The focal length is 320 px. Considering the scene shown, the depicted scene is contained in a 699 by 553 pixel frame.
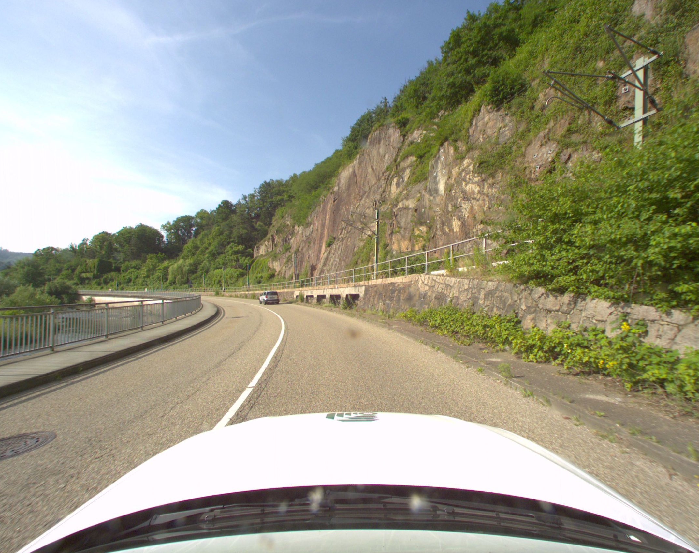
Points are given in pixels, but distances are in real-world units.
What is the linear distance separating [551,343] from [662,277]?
6.15ft

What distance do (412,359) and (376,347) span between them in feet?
5.42

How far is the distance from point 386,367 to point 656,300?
171 inches

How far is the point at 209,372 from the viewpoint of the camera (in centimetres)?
650

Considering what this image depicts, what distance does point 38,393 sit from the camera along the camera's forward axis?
5.59 metres

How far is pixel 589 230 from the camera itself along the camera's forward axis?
182 inches

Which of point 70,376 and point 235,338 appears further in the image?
point 235,338

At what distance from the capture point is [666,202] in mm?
4147

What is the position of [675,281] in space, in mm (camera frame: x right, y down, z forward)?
(4049, 68, 3972)

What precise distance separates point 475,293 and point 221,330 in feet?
37.1

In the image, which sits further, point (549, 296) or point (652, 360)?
point (549, 296)

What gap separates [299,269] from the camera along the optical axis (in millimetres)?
65956

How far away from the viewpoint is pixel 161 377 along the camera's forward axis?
631 centimetres

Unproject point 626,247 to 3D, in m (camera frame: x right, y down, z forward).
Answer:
(3.45, -0.34, 3.99)

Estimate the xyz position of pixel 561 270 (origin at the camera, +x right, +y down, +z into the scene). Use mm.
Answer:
(4087, -110, 6159)

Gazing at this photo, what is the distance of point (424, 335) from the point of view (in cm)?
1001

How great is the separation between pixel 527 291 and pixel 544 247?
1323mm

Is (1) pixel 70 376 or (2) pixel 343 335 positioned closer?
(1) pixel 70 376

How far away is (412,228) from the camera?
31241 millimetres

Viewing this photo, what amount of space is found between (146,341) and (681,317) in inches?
504

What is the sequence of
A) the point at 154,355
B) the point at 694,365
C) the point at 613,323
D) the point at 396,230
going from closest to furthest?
1. the point at 694,365
2. the point at 613,323
3. the point at 154,355
4. the point at 396,230

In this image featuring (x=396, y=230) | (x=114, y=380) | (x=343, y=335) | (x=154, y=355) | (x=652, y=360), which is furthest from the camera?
(x=396, y=230)

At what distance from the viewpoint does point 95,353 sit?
8.24 m
